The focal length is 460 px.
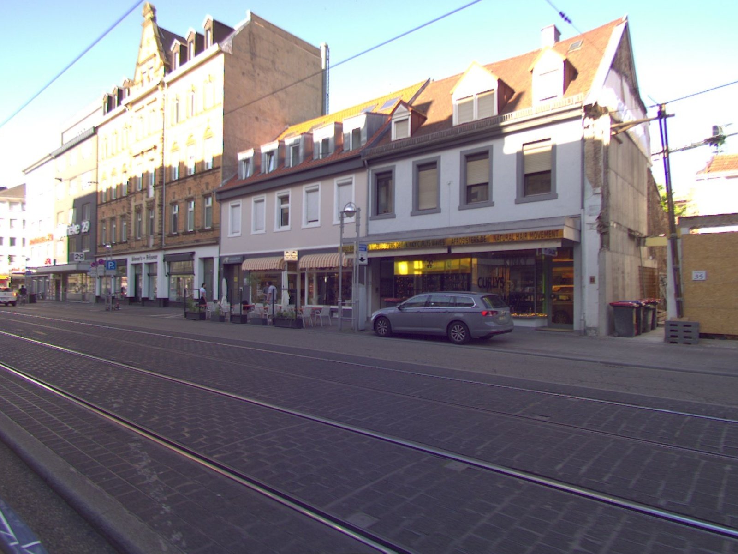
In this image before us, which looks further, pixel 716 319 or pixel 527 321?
pixel 527 321

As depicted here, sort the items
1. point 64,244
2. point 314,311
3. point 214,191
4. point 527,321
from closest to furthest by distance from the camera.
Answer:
point 527,321, point 314,311, point 214,191, point 64,244

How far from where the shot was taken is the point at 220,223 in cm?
2892

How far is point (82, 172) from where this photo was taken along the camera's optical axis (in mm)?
45380

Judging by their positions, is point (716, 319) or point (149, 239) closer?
point (716, 319)

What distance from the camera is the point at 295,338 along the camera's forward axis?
14640mm

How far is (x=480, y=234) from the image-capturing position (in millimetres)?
15493

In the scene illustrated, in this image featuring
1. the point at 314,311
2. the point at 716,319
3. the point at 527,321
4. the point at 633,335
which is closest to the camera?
the point at 716,319

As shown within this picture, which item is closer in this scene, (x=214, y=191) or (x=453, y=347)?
(x=453, y=347)

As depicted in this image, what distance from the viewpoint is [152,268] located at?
118 feet

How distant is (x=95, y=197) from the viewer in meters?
42.7

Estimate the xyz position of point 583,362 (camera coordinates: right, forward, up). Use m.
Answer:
(4.88, 10.62, -1.90)

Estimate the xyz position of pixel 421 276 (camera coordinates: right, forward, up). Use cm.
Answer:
(218, 1916, 1)

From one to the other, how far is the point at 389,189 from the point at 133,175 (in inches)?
1010

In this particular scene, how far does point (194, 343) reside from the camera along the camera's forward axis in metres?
12.0

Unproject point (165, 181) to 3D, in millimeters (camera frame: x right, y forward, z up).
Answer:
(-15207, 33951, 6926)

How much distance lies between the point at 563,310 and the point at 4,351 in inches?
758

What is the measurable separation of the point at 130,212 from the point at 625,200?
35.6 metres

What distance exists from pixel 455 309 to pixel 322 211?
11.5 m

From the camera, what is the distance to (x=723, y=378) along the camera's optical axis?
8545 millimetres

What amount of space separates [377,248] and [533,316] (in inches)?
245

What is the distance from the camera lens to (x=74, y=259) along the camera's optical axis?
42207mm

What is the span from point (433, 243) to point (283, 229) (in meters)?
11.2
